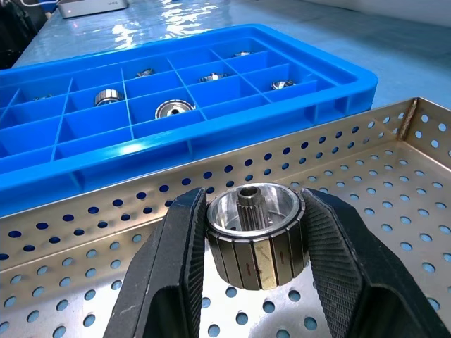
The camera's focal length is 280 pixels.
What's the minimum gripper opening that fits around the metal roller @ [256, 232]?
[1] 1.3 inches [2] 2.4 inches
1
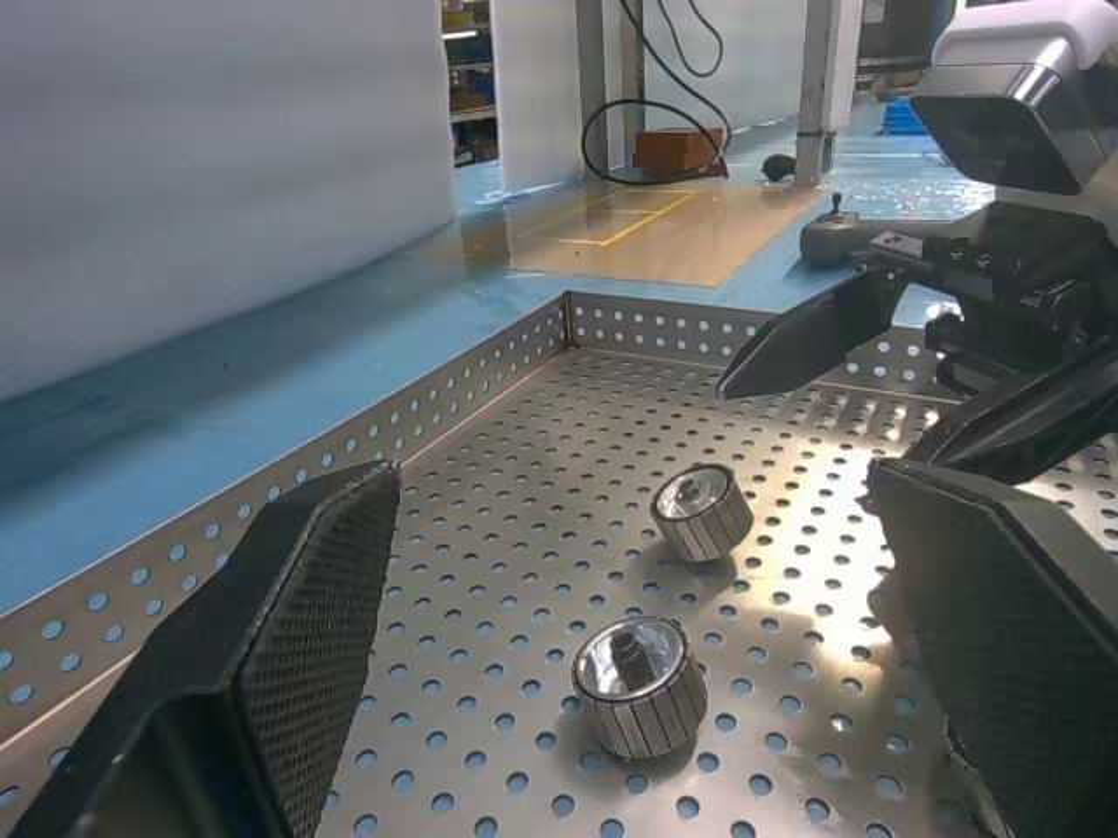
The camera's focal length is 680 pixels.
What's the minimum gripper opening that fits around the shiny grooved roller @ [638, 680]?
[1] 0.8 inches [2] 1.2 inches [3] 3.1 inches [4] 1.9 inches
2
